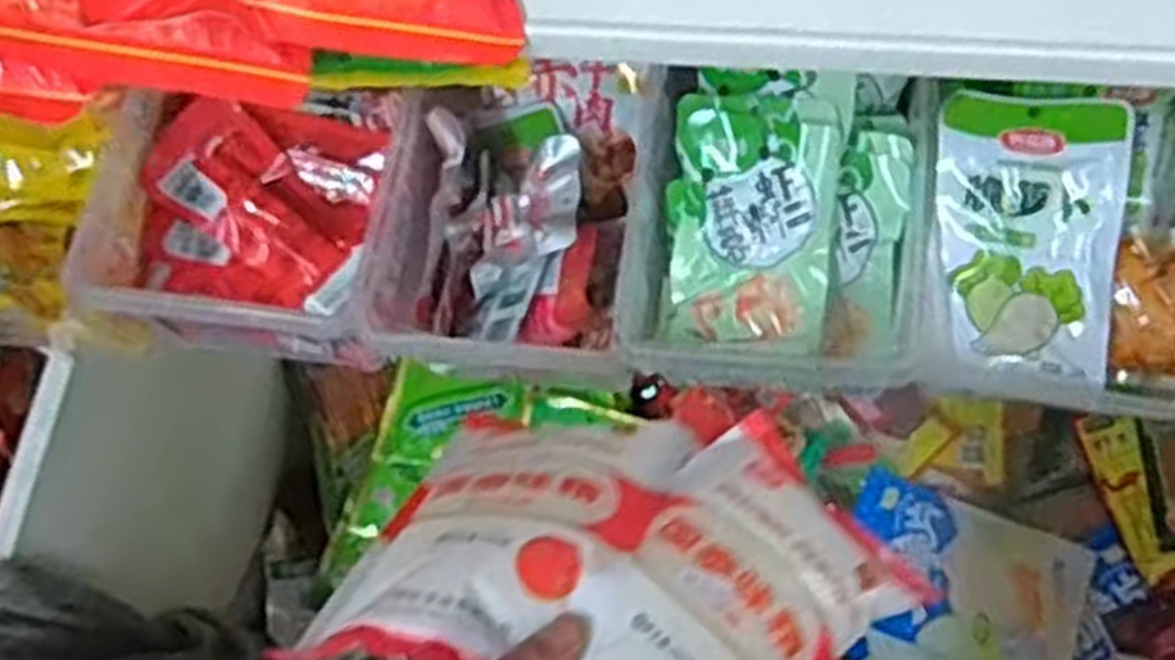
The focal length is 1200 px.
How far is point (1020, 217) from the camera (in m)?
0.628
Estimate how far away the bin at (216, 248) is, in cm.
69.8
